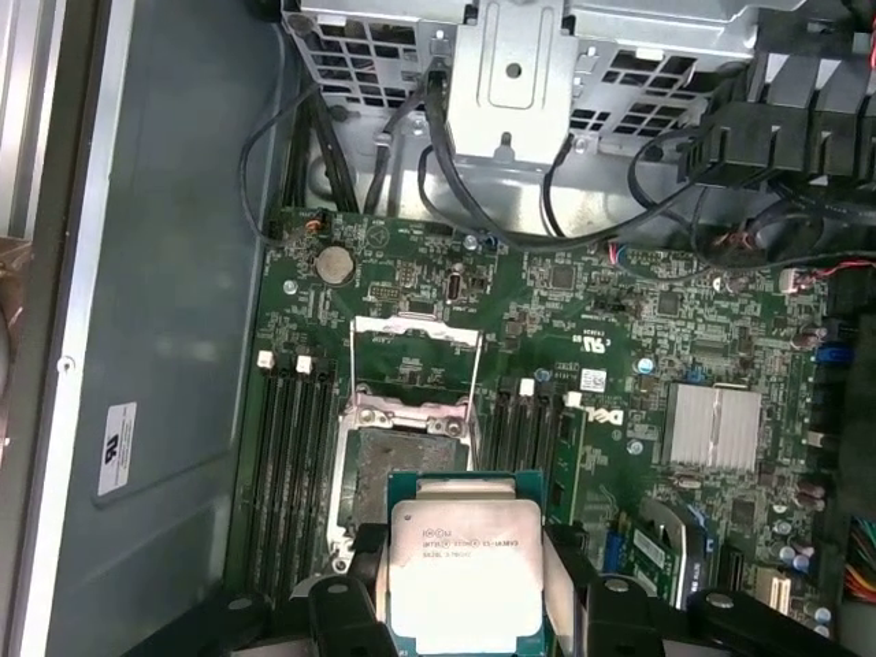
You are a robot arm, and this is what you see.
open gripper how much for the silver heatsink at (713, 423)? Use centimetres.
4.6
